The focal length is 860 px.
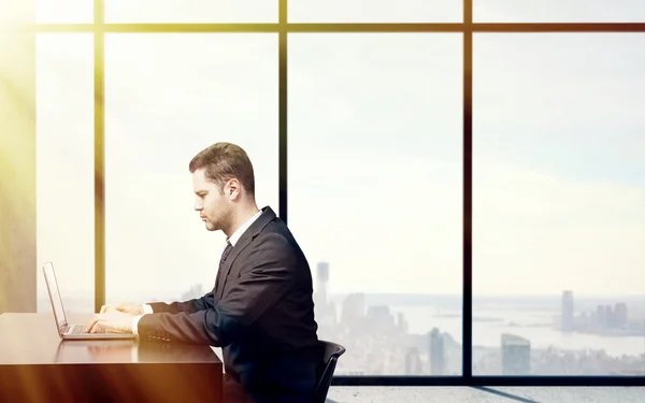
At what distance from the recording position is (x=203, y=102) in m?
4.52

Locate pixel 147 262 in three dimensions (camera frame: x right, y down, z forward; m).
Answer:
(-0.91, 0.32, 4.47)

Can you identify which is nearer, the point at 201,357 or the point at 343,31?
the point at 201,357

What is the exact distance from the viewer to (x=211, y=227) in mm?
2744

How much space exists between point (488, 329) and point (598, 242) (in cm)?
76

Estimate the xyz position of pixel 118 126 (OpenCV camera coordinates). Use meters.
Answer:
(-1.07, -0.40, 4.55)

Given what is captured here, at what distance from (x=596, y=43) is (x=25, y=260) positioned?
3261 millimetres

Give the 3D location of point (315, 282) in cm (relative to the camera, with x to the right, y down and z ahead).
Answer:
(-4, 43, 461)

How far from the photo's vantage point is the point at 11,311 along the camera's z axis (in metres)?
4.59

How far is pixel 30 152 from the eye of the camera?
4.52 m

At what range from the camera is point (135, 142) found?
4543mm

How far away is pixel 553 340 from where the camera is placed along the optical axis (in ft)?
15.1

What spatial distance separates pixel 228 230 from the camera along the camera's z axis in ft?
9.00

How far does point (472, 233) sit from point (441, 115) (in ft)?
2.18

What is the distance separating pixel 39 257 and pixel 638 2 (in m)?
3.48

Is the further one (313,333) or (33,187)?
(33,187)

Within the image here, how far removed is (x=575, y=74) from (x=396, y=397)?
6.45 ft

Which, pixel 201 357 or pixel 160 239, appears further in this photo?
pixel 160 239

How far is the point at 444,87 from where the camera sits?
15.3 feet

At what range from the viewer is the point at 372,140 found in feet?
15.0

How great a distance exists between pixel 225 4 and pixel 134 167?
3.21 ft
